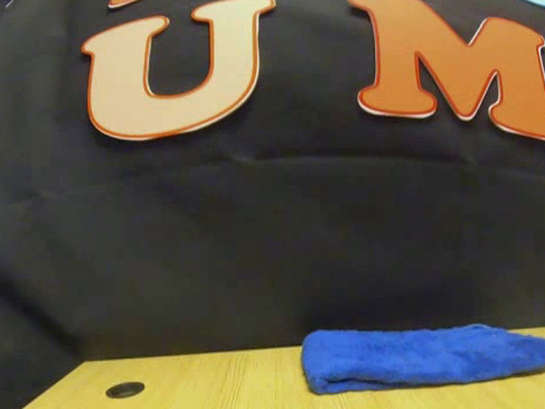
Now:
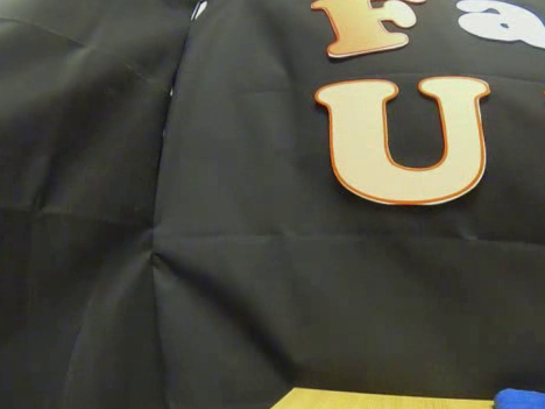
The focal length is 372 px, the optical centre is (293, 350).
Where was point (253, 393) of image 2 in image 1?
[36, 375]
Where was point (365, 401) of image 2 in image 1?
[150, 367]
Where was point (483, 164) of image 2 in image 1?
[256, 77]
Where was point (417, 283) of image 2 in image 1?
[180, 223]
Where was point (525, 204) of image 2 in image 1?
[312, 113]
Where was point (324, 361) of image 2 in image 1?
[99, 328]
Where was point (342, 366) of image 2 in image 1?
[123, 330]
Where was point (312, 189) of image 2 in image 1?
[71, 141]
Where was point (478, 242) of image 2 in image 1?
[254, 164]
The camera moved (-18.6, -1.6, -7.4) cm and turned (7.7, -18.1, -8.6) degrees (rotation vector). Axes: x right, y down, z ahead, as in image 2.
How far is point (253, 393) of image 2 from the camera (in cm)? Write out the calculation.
In image 1: (36, 375)
Lens distortion: too large to triangulate
Depth by eye ≈ 72.3 cm
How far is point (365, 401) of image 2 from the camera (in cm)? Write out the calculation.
In image 1: (150, 367)
Lens distortion: too large to triangulate
Depth by eye ≈ 66.4 cm
